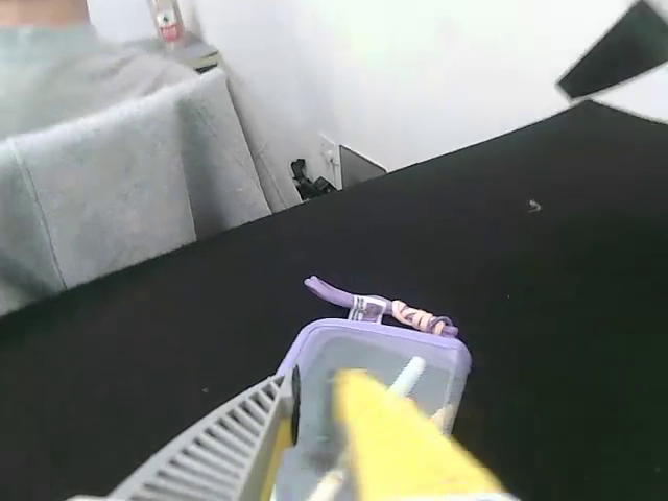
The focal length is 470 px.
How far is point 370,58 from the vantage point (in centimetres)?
144.1

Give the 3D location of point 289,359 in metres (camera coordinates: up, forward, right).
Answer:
(-0.088, 0.364, -0.026)

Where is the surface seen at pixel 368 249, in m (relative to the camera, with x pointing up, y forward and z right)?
(-0.005, 0.452, 0.044)

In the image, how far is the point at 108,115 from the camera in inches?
24.07

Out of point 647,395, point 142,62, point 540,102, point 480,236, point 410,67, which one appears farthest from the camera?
point 410,67

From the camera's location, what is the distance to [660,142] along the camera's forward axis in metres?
0.528

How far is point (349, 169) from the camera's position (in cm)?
168.4

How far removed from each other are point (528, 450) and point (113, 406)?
0.950ft

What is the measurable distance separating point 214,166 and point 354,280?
417 millimetres

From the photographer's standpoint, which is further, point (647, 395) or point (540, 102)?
point (540, 102)

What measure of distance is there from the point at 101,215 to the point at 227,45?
131.0cm

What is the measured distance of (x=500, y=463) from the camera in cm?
28.5

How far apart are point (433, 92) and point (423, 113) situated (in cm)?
7.8

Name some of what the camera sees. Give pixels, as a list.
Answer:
- pouch (360, 365)

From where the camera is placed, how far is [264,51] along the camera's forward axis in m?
1.770

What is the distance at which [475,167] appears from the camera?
53.5 centimetres

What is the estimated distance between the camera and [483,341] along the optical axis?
1.162 ft

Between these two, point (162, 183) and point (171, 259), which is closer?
point (171, 259)
